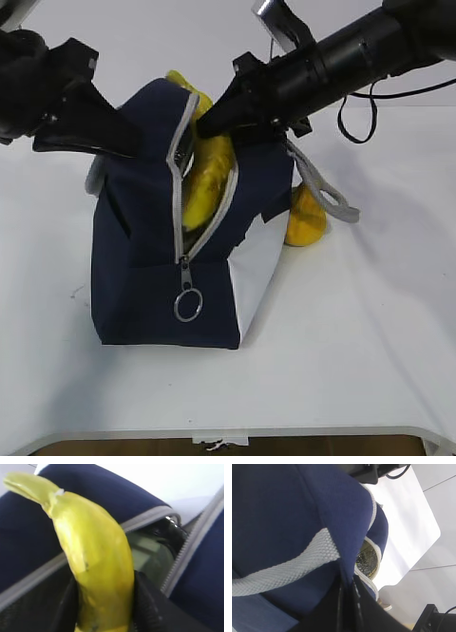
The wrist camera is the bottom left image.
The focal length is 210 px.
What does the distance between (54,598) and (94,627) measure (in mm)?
28

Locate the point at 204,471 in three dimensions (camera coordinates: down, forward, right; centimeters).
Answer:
(-9.0, 25.0, 10.9)

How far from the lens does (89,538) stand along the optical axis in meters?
0.091

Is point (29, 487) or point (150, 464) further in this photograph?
point (150, 464)

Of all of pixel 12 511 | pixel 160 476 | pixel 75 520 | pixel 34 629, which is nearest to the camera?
pixel 34 629

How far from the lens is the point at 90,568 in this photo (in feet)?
0.305

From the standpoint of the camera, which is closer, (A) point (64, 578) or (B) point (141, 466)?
(A) point (64, 578)

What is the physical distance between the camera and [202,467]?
0.828 feet

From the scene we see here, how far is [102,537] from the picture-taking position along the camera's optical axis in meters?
0.094

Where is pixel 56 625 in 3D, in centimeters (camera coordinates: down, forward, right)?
(2.6, 7.1, -1.9)

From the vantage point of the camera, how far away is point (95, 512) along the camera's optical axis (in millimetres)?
96

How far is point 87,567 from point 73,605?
22 millimetres

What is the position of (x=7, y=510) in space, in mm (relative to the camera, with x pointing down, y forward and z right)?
(-25, 136, -69)

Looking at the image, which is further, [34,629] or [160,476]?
[160,476]

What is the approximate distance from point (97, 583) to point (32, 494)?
0.052m

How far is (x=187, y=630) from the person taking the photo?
0.068 metres

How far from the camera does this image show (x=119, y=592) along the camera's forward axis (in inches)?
3.95

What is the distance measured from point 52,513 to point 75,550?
0.066ft

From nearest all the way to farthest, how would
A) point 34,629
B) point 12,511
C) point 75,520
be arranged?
point 34,629 → point 75,520 → point 12,511

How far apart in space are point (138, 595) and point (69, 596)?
3.3 cm

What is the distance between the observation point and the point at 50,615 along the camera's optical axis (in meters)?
0.076

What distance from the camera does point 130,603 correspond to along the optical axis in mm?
108

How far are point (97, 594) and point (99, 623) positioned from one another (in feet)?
0.054
